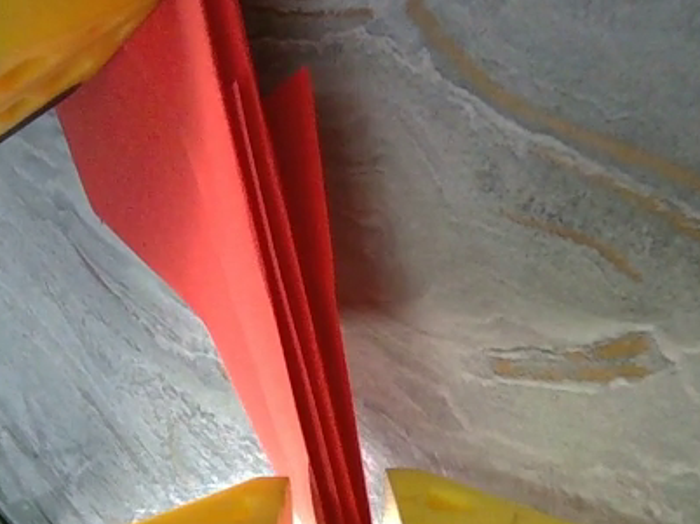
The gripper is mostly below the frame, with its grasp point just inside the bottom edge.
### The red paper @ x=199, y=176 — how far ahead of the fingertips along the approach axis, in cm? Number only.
5.3

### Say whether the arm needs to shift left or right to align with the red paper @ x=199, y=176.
left

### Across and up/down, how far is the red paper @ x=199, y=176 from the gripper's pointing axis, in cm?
left 2.6, up 2.9

